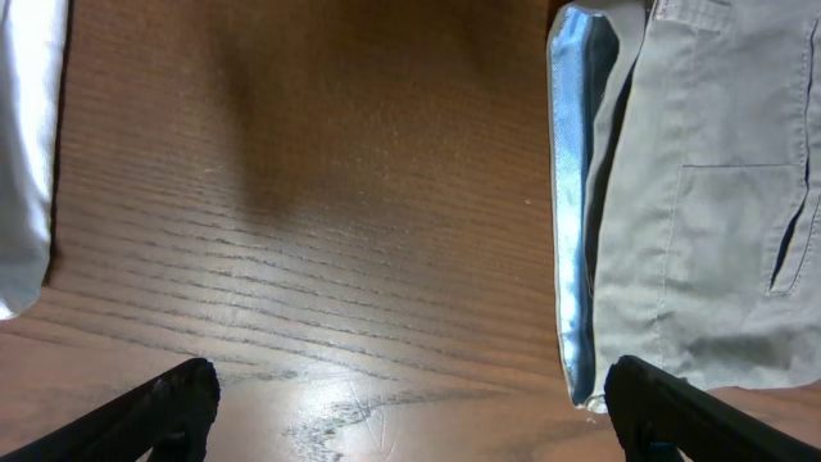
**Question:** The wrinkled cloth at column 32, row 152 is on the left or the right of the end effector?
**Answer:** left

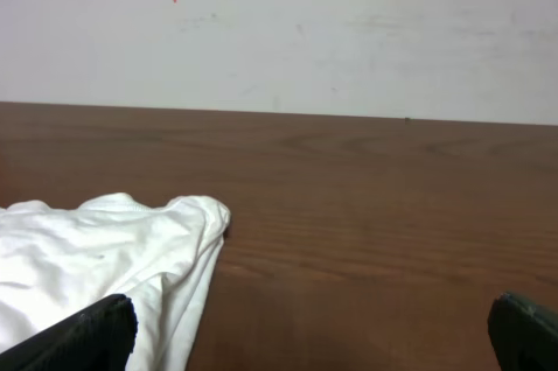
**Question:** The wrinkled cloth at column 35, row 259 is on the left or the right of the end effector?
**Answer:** left

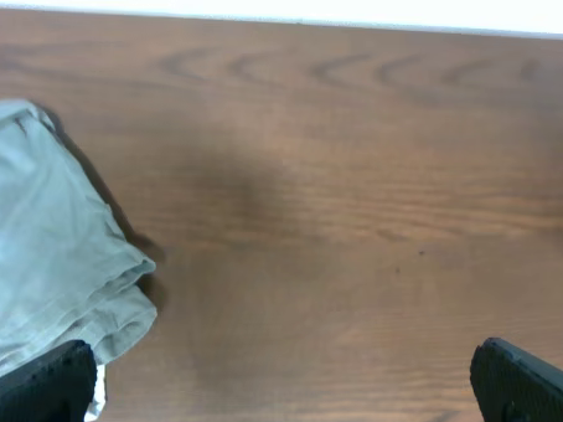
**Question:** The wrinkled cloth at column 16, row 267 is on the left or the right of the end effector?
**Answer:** left

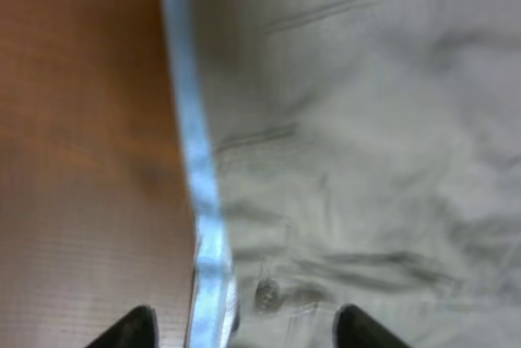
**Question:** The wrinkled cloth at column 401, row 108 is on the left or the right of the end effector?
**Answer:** right

